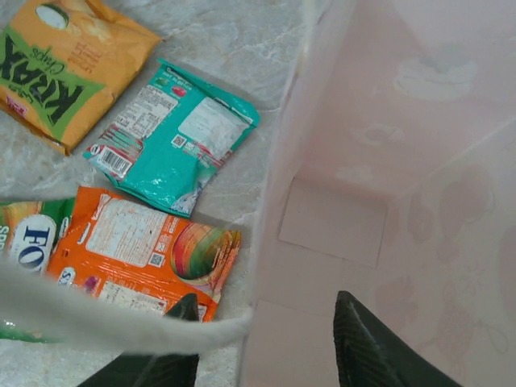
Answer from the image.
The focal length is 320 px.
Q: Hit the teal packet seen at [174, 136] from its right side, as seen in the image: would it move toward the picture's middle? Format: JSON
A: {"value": "no"}
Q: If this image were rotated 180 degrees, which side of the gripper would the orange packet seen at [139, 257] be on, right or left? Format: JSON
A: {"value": "right"}
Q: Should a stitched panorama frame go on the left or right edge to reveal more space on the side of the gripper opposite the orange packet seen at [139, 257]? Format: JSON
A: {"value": "right"}
